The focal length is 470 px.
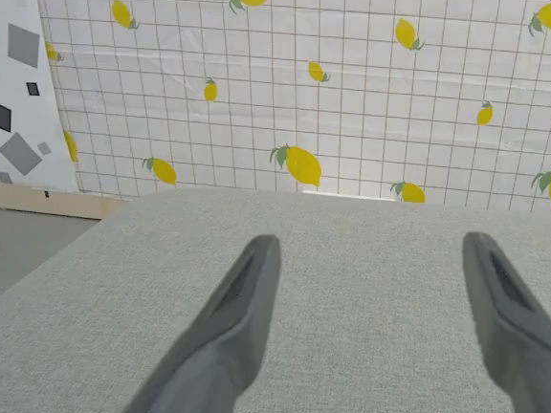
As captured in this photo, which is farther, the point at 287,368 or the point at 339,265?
the point at 339,265

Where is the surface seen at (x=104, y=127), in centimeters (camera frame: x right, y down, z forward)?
(-39.5, -18.6, 119.0)

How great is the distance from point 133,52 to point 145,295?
82.5 centimetres

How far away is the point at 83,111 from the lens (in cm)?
118.6

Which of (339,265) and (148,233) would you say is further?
(148,233)

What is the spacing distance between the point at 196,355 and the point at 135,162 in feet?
3.88

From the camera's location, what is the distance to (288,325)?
34.4 cm

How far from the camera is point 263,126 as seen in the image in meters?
1.08

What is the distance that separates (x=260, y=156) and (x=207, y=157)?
0.13 m

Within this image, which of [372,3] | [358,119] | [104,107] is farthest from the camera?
[104,107]

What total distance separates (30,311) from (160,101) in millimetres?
791

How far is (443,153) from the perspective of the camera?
0.99 meters

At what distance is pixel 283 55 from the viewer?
39.21 inches

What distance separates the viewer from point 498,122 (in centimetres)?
92.6

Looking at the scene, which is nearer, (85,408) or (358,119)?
(85,408)

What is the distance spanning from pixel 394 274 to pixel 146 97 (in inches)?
34.92

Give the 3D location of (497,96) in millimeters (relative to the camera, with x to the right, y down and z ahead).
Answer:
(452, -229, 906)

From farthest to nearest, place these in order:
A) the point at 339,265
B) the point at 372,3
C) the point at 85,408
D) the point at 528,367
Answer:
the point at 372,3 → the point at 339,265 → the point at 85,408 → the point at 528,367

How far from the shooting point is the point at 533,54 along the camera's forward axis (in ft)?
2.81

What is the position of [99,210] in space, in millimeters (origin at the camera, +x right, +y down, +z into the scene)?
(-447, 11, 1299)

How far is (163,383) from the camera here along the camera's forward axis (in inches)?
2.92

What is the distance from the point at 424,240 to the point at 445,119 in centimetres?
60.3

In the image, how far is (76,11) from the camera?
1079 millimetres
